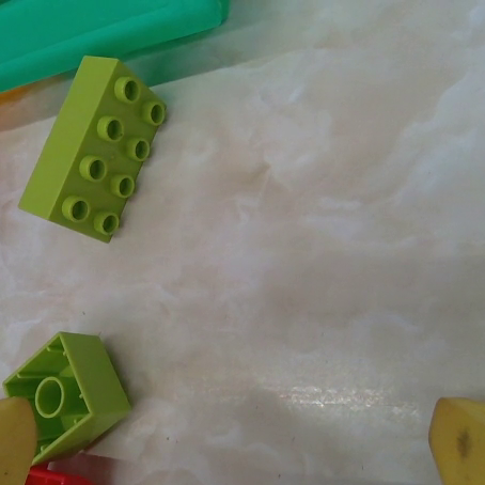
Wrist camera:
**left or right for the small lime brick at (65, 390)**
left

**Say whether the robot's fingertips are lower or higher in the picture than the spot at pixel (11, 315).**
Lower.

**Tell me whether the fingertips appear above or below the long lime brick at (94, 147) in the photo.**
Below.

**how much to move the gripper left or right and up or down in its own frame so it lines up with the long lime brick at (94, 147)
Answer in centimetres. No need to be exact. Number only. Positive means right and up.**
[-5, 4]

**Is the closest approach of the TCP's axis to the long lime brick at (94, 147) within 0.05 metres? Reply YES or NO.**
NO.

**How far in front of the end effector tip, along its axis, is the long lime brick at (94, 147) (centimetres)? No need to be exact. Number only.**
9

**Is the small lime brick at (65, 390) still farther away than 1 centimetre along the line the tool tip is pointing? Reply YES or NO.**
YES.

